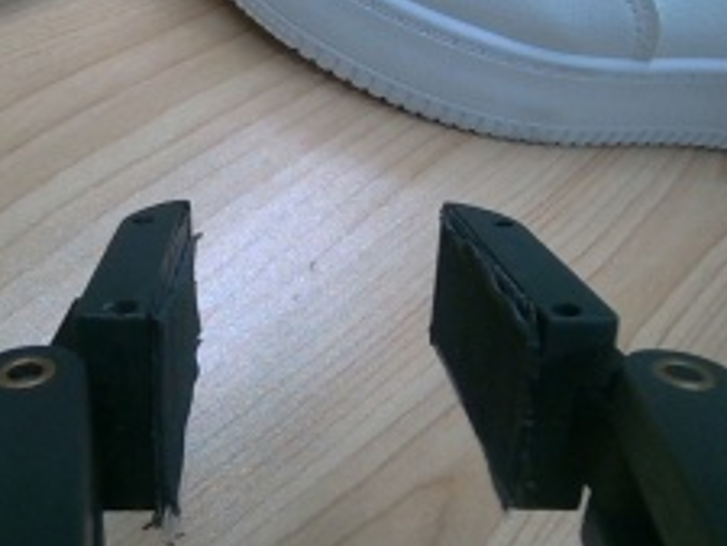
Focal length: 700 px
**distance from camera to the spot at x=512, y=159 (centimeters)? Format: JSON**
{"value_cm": 20.2}

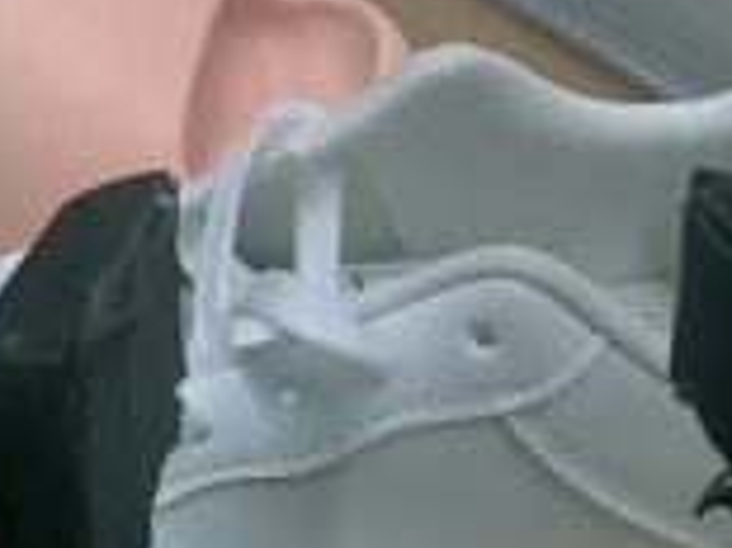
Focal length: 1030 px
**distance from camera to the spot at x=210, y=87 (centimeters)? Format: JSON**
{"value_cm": 27.1}

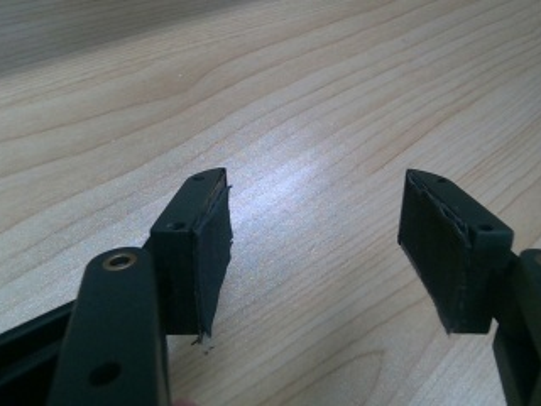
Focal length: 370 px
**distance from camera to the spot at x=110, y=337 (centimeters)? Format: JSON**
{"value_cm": 5.6}

